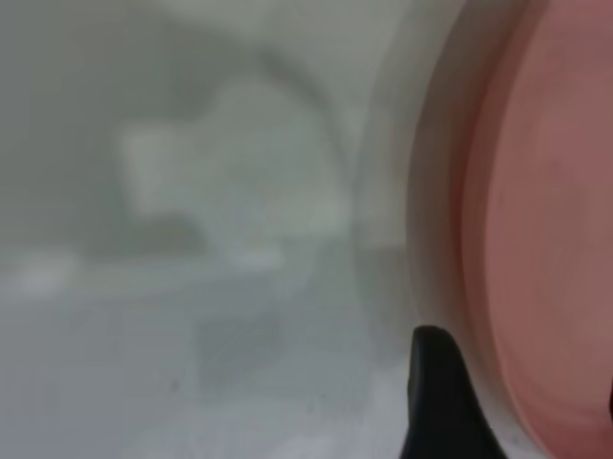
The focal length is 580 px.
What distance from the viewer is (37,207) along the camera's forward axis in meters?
0.143

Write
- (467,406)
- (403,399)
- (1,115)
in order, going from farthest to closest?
(403,399)
(1,115)
(467,406)

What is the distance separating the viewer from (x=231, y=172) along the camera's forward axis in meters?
0.161

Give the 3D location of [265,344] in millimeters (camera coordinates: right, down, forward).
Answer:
(-14, 32, 172)

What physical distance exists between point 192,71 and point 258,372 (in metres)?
0.087

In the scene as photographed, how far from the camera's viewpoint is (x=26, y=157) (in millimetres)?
140

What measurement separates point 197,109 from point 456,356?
92mm

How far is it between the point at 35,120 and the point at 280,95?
0.204 feet

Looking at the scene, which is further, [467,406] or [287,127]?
[287,127]

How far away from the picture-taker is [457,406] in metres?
0.093

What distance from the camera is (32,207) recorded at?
0.142 m

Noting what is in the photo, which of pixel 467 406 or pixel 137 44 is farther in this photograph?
pixel 137 44

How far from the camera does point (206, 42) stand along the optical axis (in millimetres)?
153

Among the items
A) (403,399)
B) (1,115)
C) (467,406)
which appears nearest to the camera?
(467,406)

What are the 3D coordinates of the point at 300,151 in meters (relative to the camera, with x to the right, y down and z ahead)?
(-0.004, -0.024, 0.168)

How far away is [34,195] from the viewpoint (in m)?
0.142

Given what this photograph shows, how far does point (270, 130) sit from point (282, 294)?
4.7 centimetres

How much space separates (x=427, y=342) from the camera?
115mm

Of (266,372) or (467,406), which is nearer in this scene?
(467,406)

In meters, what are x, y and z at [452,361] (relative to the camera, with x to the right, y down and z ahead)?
(0.025, 0.023, 0.107)

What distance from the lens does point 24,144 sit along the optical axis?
14.0cm

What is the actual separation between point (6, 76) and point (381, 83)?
10.0cm
